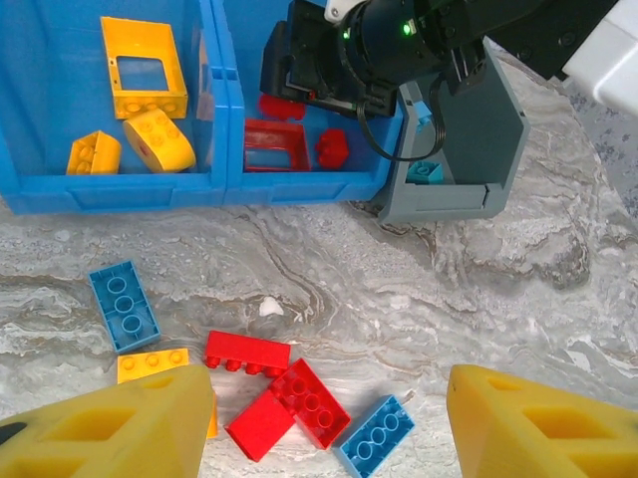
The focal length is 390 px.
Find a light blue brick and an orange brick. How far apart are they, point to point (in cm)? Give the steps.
Light blue brick: at (374, 436), depth ≈ 31.6 cm
Orange brick: at (151, 363), depth ≈ 27.9 cm
Gap in the image plane ≈ 18.0 cm
Depth gap = 31.6 − 27.9 = 3.7 cm
Distance = √(gap in the image plane² + depth gap²) = √(18.0² + 3.7²) = 18.4 cm
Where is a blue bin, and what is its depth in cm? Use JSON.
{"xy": [109, 190], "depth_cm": 28.8}
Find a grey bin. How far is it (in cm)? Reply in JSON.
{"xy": [478, 138], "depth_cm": 45.2}
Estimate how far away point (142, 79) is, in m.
0.391
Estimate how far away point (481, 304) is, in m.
0.429
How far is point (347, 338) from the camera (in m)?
0.360
